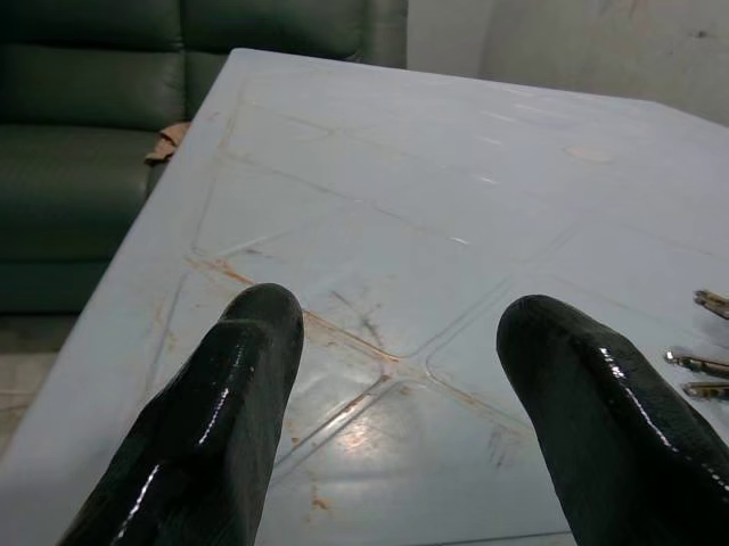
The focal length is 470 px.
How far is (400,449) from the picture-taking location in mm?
153

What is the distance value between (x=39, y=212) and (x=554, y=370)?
1097 mm

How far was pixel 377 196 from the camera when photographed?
12.76 inches

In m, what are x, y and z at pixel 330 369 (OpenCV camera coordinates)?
(-0.015, 0.039, 0.180)

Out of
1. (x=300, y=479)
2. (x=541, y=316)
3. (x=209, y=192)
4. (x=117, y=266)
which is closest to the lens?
(x=541, y=316)

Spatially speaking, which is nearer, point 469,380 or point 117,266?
point 469,380

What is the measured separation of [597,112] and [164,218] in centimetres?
66.4

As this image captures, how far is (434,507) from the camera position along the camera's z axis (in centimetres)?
13.8

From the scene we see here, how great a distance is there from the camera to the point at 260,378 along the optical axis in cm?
7.2

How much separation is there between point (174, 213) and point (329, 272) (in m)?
0.104

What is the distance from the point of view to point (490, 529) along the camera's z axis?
13.4 cm

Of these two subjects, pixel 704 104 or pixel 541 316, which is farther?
pixel 704 104

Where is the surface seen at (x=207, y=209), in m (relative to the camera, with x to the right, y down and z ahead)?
(-0.096, -0.035, 0.277)

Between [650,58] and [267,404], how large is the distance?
1.216 metres

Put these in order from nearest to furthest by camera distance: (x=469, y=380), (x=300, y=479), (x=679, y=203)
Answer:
(x=300, y=479) < (x=469, y=380) < (x=679, y=203)

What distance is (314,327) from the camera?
0.200 metres

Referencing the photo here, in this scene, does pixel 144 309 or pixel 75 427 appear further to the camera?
pixel 144 309

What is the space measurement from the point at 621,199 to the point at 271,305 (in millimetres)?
370

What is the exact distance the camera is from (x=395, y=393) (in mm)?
174

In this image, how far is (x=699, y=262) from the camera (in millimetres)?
297

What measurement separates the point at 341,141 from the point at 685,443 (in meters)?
0.390

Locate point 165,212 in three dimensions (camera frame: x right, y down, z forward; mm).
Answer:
(-117, -33, 268)

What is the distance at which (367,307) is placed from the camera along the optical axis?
0.708ft
